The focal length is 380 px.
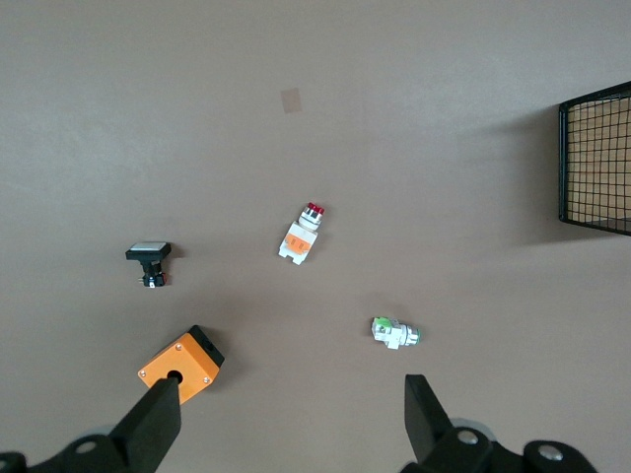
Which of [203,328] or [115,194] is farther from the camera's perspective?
[203,328]

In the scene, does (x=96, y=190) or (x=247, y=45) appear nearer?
(x=247, y=45)

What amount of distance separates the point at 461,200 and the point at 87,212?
0.519 m

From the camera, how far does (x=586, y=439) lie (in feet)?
1.910

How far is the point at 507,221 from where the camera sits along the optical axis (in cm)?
52.1

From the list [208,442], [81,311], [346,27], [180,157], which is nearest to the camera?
[346,27]

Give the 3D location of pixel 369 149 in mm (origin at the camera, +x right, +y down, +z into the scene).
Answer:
(67, -121, 506)

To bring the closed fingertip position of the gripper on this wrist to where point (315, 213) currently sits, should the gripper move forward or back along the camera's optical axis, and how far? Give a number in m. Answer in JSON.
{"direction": "forward", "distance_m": 0.343}

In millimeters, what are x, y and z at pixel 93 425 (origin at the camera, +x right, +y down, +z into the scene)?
(-356, 292, 598)

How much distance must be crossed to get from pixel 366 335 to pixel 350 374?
0.068m

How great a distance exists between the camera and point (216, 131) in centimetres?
50.6

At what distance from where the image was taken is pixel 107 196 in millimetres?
527

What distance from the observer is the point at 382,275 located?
0.540m

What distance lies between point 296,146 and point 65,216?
34.0 centimetres

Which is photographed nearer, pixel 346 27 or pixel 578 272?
pixel 346 27

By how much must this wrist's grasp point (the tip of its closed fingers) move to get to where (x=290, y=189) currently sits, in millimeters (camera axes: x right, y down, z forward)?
(-28, -132, 355)

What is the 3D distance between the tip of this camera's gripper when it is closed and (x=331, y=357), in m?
0.419

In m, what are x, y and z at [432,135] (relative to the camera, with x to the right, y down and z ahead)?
(0.149, -0.138, 0.501)

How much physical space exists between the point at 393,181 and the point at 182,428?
19.54 inches

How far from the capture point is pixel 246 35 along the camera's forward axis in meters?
0.482

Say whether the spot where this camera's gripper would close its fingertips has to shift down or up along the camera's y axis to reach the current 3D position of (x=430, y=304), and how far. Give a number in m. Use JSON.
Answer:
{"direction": "down", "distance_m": 0.030}

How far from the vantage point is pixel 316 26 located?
1.567 ft

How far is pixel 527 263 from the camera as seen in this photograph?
532mm

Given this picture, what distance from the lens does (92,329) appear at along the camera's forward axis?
0.567 meters

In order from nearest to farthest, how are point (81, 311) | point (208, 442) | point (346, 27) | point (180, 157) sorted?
point (346, 27), point (180, 157), point (81, 311), point (208, 442)

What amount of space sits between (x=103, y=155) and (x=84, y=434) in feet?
1.443

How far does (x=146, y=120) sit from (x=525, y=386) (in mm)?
662
